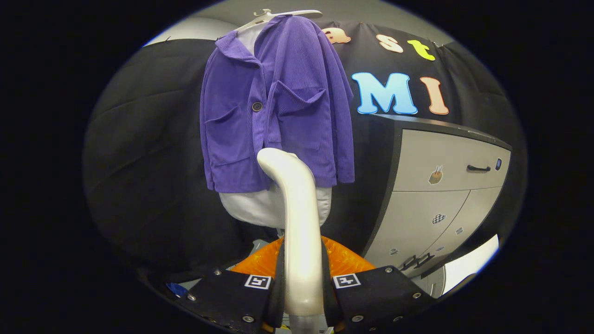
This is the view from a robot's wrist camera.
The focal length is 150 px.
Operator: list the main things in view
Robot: jacket, hanger, white curved tool, gripper, letters, cabinet, black fabric
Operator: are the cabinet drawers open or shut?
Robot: The cabinet drawers look shut.
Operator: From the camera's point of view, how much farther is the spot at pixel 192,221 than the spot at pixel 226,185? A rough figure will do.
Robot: 35 cm
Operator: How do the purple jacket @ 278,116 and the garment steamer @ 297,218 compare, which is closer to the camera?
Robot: The garment steamer
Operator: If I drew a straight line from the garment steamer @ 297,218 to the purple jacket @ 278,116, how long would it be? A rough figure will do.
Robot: 23 cm
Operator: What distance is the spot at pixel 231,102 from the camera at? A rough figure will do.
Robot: 28 cm
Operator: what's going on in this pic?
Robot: A gripper holds a long white curved tool in front of clothing on a hanger, with black fabric, colorful letters and a pale cabinet behind.
